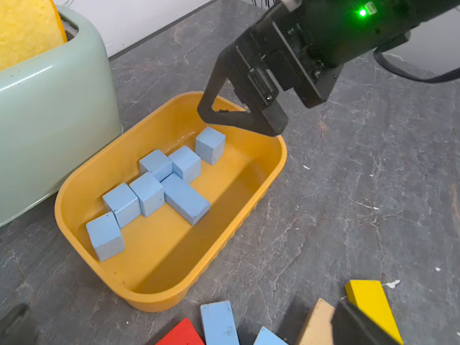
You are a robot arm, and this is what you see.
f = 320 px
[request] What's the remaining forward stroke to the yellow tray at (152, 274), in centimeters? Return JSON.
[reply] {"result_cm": 16.7}
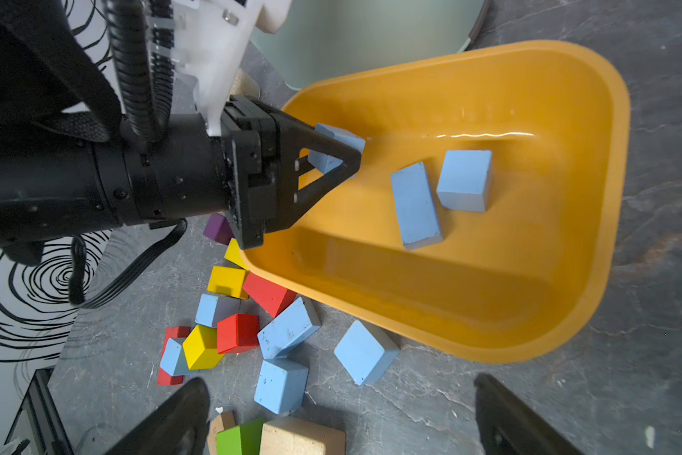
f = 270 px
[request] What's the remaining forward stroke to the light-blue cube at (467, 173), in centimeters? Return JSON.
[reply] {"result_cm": 11.8}
